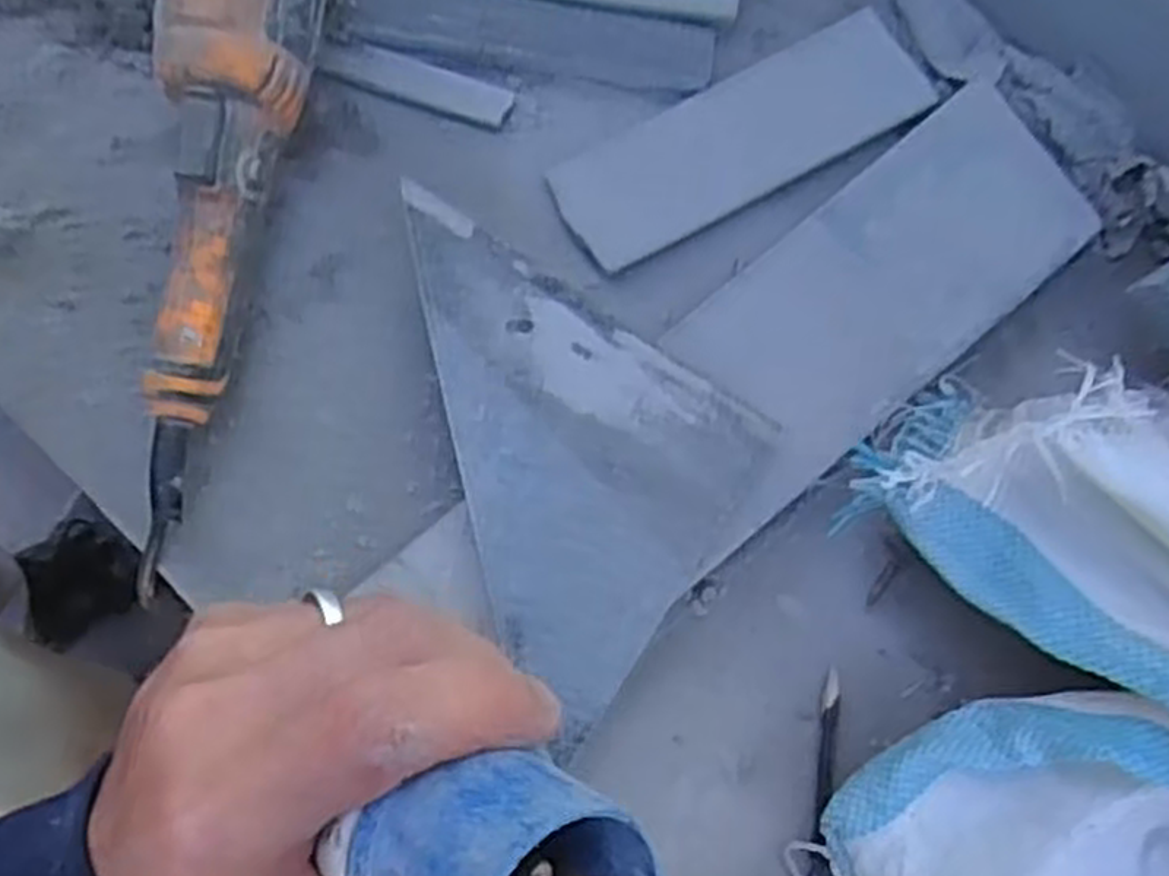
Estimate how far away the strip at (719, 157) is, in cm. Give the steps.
Edges: (570, 231), (908, 54)
Physical size: about 17.9 cm
Size in the image = sqrt((908 - 570)^2 + (231 - 54)^2) = 382 px
Focal length: about 1130 px
Distance = focal length * physical size / size in the image = 1130 * 17.9 / 382 = 53.0 cm
